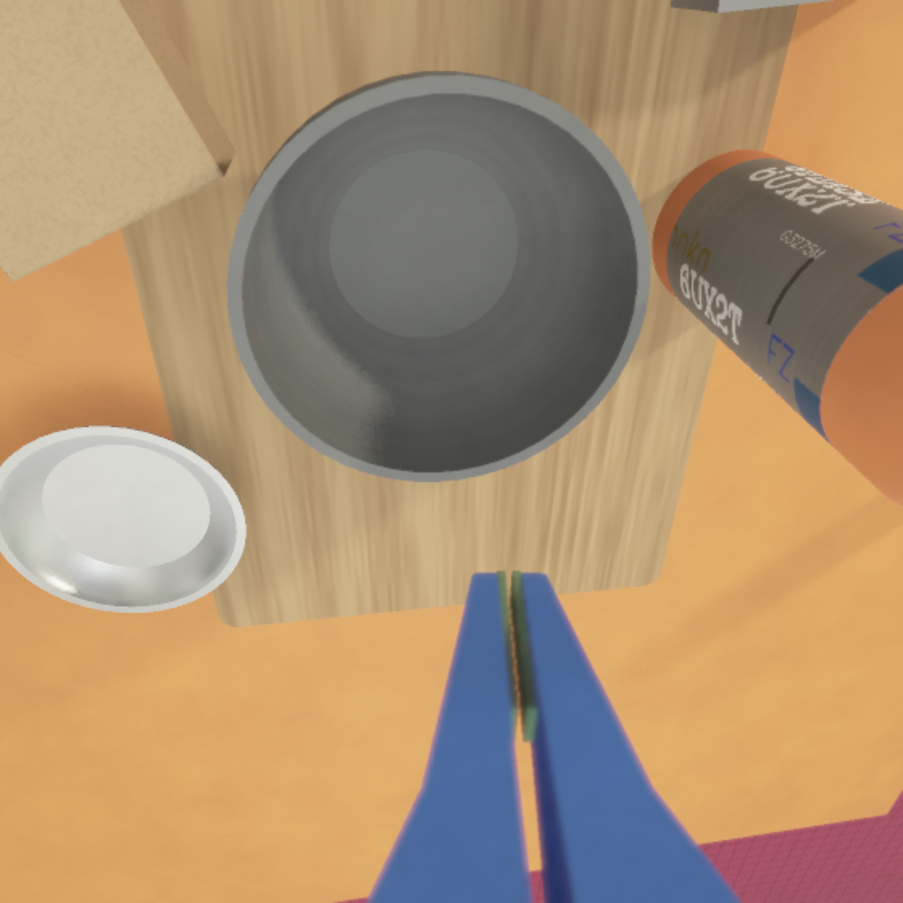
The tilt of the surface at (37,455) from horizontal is 44°.
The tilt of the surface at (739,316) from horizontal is 90°.
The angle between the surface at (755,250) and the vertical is 0°.
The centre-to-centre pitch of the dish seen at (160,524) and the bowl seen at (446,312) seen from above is 0.173 metres.
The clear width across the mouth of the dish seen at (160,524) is 0.094 metres.
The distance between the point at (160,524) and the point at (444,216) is 0.185 metres.
